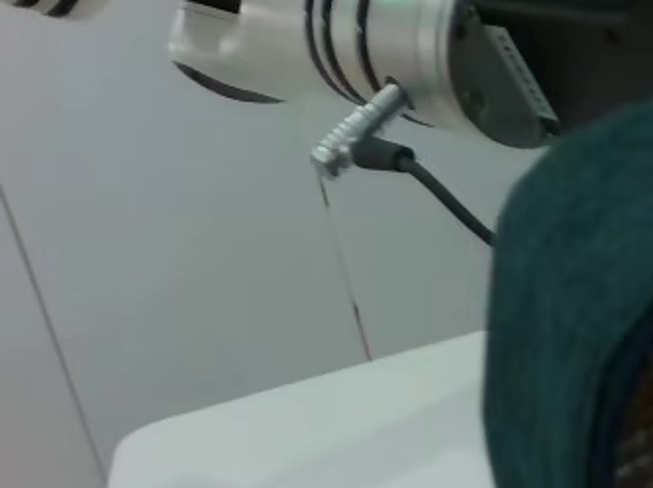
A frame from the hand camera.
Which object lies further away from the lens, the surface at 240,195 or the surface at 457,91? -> the surface at 240,195
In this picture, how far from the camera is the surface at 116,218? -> around 1.46 m
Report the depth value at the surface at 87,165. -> around 1.44 m
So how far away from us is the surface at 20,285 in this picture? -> around 1.48 m
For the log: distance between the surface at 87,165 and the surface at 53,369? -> around 0.27 m
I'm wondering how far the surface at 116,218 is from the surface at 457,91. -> around 1.14 m
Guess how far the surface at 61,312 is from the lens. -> around 1.49 m
